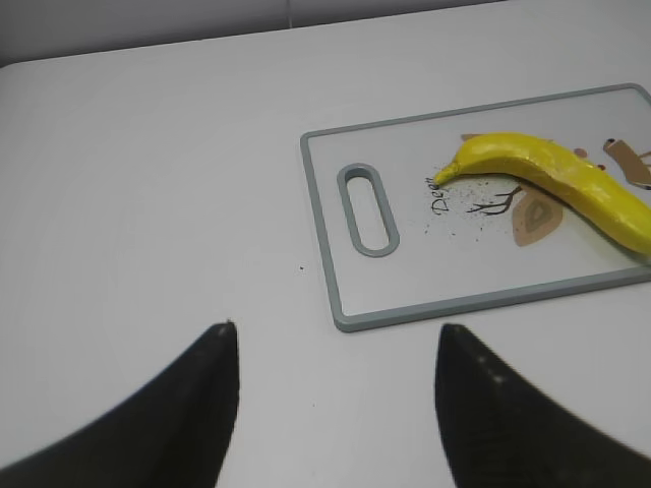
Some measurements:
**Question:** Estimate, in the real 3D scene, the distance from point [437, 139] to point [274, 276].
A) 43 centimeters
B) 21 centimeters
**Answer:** B)

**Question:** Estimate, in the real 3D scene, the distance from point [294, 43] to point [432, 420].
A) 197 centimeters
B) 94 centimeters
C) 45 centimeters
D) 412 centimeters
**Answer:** C)

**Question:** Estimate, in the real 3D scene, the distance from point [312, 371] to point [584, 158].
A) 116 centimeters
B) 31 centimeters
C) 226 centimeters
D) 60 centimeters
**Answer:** B)

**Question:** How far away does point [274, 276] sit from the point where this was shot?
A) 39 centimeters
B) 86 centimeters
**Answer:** A)

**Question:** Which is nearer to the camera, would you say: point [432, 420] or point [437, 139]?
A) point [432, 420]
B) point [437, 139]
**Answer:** A)

